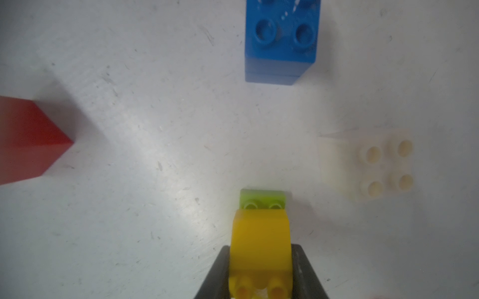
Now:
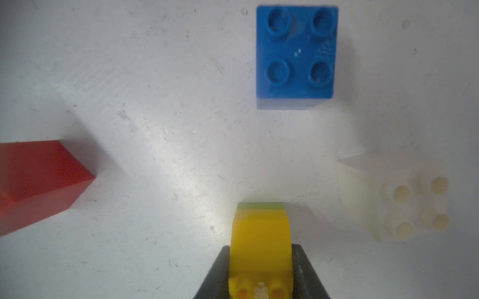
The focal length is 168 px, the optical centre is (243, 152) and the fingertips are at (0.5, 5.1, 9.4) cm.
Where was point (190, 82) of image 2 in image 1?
[179, 50]
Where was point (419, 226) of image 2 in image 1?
[387, 187]
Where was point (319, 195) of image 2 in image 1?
[301, 170]
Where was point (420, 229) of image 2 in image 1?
[388, 189]
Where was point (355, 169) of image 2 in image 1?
[333, 138]
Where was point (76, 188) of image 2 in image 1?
[51, 152]
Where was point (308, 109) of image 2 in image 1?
[294, 85]
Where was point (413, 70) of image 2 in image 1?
[388, 55]
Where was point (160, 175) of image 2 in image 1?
[145, 143]
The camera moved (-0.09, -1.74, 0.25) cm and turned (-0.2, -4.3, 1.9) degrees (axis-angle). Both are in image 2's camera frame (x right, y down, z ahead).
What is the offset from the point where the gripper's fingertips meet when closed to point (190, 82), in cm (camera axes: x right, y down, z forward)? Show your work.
Same point in image 1: (179, 50)
Lens distortion: small
Without the rotation = (179, 50) rotated by (0.2, 4.3, -1.9) degrees = (190, 54)
Parallax in y = 54 − 82 = -28 px
Pixels from centre = 54 − 152 = -98 px
Depth = (focal length × move down − pixels from centre × move ahead) / parallax = (168 × (-1.74) − (-98) × 0.25) / (-28) = (-292.32 − (-24.5)) / (-28) = -267.82 / (-28) = 9.6 cm
Right of the camera ≈ -3.1 cm
Down from the camera ≈ -3.7 cm
Offset = (right, down, depth) − fingertips = (-3.1, -3.7, 9.6) − (0.5, 5.1, 9.4) = (-3.6, -8.8, 0.2) cm
Is that point where the fingertips would close? no
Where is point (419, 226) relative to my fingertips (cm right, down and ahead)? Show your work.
Same point in image 1: (387, 187)
Lens distortion: small
Without the rotation = (387, 187) rotated by (0.2, 4.3, -1.9) degrees = (411, 184)
Parallax in y = 184 − 226 = -42 px
Pixels from centre = 184 − 152 = 32 px
Depth = (focal length × move down − pixels from centre × move ahead) / parallax = (168 × (-1.74) − 32 × 0.25) / (-42) = (-292.32 − 8) / (-42) = -300.32 / (-42) = 7.2 cm
Right of the camera ≈ 7.6 cm
Down from the camera ≈ 2.9 cm
Offset = (right, down, depth) − fingertips = (7.6, 2.9, 7.2) − (0.5, 5.1, 9.4) = (7.1, -2.2, -2.2) cm
Is that point where the fingertips would close? no
